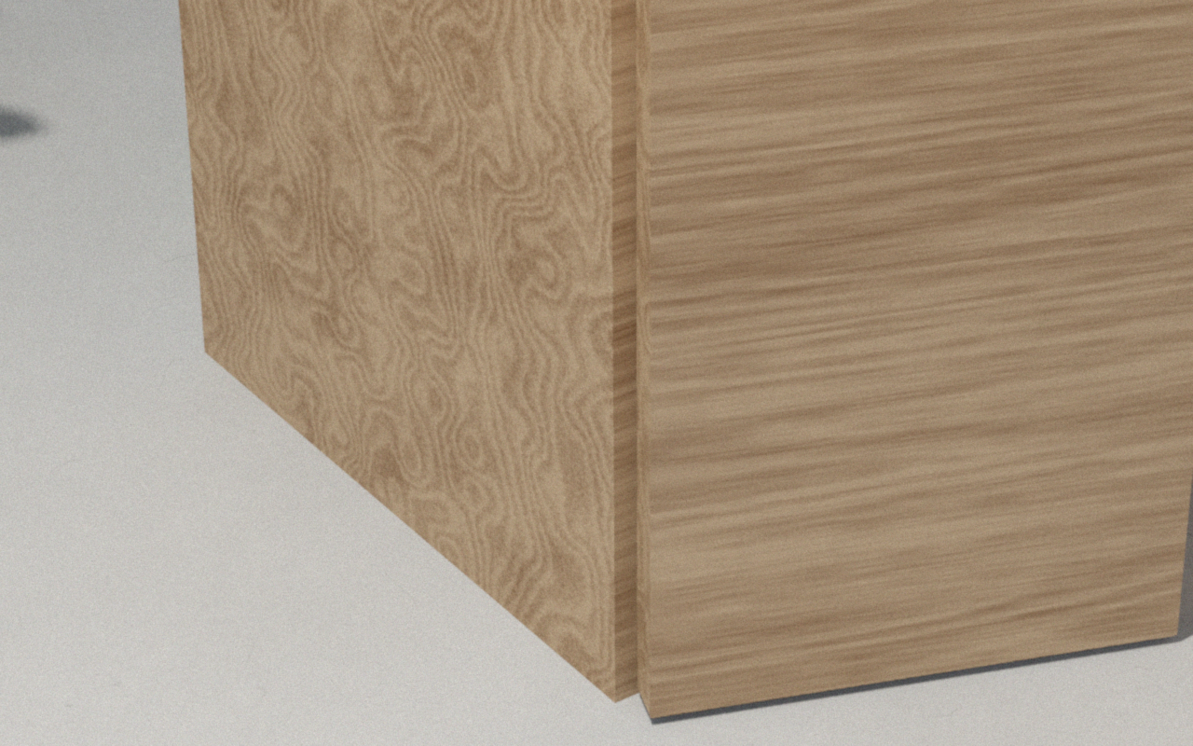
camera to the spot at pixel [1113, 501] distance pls about 0.959 metres
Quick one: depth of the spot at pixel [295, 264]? about 1.050 metres
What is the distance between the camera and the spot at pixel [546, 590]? about 0.982 metres
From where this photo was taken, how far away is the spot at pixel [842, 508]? about 0.939 metres
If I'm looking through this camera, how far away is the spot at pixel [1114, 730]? about 0.957 metres
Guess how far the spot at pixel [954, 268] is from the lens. about 0.909 metres
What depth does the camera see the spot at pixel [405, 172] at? about 0.975 metres
